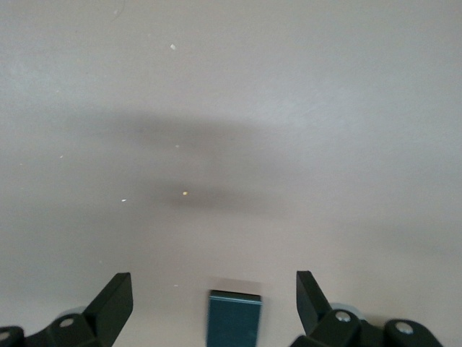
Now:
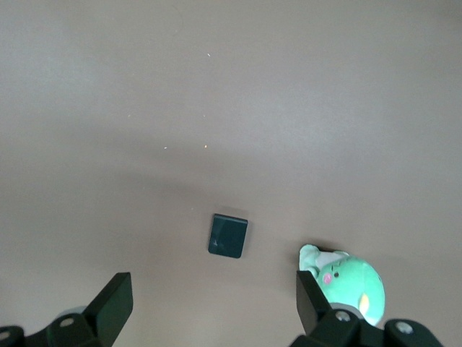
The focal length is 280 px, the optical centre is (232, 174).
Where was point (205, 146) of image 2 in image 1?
[184, 193]
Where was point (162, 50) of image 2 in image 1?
[98, 47]
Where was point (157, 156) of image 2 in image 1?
[114, 214]
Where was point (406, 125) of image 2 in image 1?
out of view
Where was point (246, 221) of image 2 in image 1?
[258, 299]
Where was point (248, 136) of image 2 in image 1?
[250, 171]
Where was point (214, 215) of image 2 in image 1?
[211, 295]
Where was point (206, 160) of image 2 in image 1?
[189, 213]
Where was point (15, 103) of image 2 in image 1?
out of view
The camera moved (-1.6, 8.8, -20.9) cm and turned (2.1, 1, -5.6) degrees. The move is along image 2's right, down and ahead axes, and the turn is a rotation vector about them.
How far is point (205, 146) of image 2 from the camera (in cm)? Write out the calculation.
In image 1: (184, 193)
Lens distortion: small
With the camera's turn undone = (184, 193) rotated by (-2.1, -1, 5.6) degrees = (177, 198)
Disparity in y = 198 − 146 = 52 px
Pixels from centre = 198 − 174 = 24 px
Depth = (focal length × move down − pixels from centre × move ahead) ÷ disparity = (280 × 8.8 − 24 × (-20.9)) ÷ 52 = (2464 − (-501.6)) ÷ 52 = 2965.6 ÷ 52 = 57.0 cm
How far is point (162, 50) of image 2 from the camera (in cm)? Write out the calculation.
In image 1: (98, 47)
Lens distortion: small
With the camera's turn undone = (98, 47) rotated by (-2.1, -1, 5.6) degrees = (107, 46)
Disparity in x = 107 − 162 = -55 px
Pixels from centre = 107 − 232 = -125 px
Depth = (focal length × move right − pixels from centre × move ahead) ÷ disparity = (280 × (-1.6) − (-125) × (-20.9)) ÷ (-55) = (-448 − 2612.5) ÷ (-55) = -3060.5 ÷ (-55) = 55.6 cm
